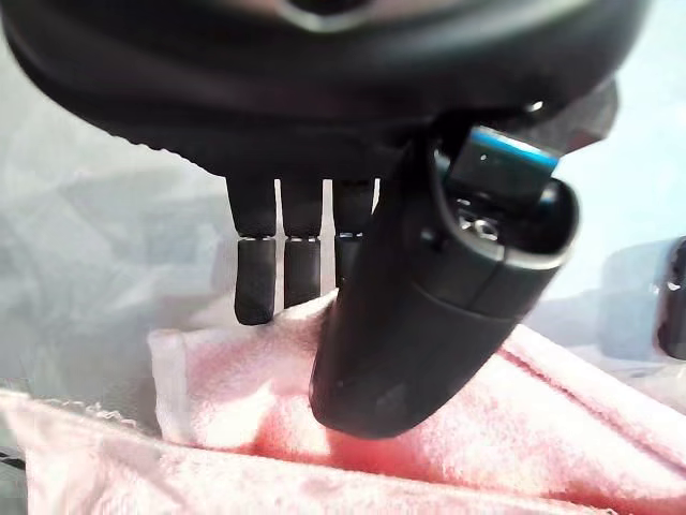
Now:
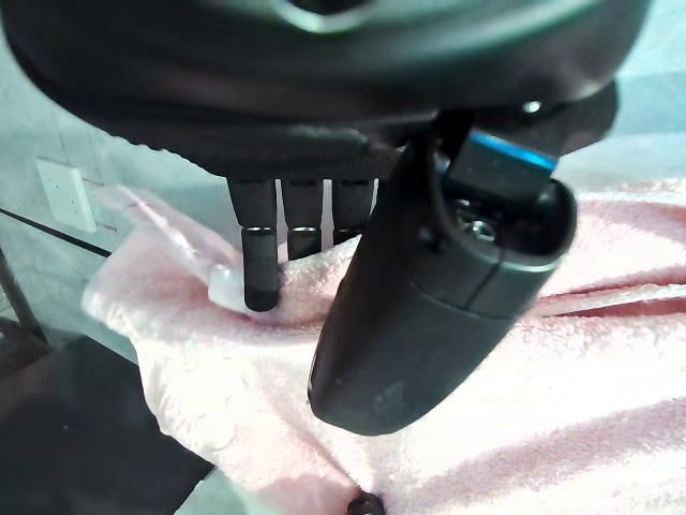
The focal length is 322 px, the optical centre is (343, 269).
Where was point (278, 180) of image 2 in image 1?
on the gripper
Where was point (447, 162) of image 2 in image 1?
on the gripper
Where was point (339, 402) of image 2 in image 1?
on the gripper
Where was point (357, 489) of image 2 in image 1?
out of view
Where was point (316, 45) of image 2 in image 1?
on the gripper
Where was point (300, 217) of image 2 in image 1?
on the gripper
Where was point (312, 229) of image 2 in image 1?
on the gripper
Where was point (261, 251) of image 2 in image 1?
on the gripper
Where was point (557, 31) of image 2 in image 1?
on the gripper
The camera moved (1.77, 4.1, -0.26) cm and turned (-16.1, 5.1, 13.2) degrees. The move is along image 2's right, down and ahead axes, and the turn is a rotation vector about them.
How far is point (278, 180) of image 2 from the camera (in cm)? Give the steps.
Same point in image 1: it moves with the camera, so can't triangulate
Estimated depth: about 5.8 cm
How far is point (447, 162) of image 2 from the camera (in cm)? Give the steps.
Same point in image 1: it moves with the camera, so can't triangulate
Estimated depth: about 6.8 cm
